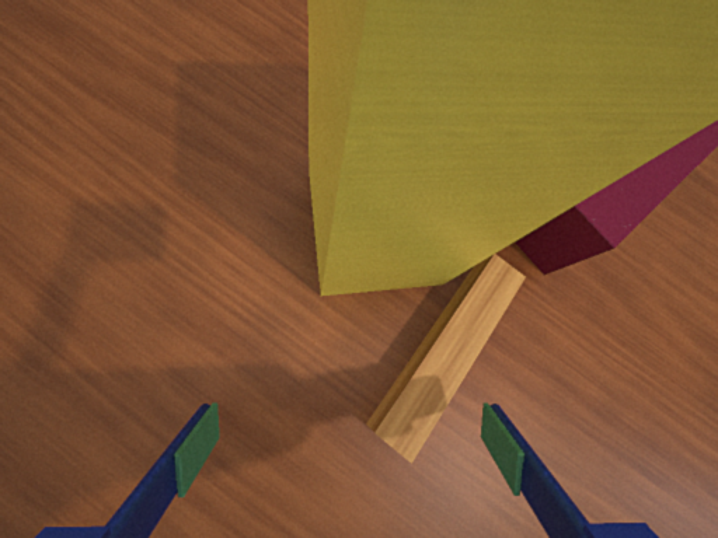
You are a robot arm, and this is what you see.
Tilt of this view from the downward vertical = 18°
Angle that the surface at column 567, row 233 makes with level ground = 90°
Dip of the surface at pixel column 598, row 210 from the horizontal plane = 0°
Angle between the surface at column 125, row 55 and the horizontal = 0°
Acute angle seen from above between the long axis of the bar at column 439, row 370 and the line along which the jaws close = 52°
